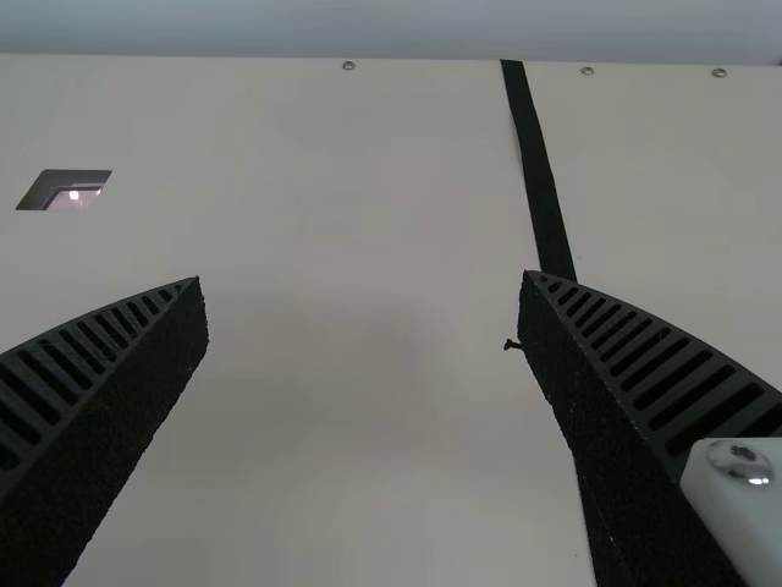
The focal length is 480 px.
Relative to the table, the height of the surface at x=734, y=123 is 0 mm.
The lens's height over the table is 273 mm.
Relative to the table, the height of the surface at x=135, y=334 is 191 mm.
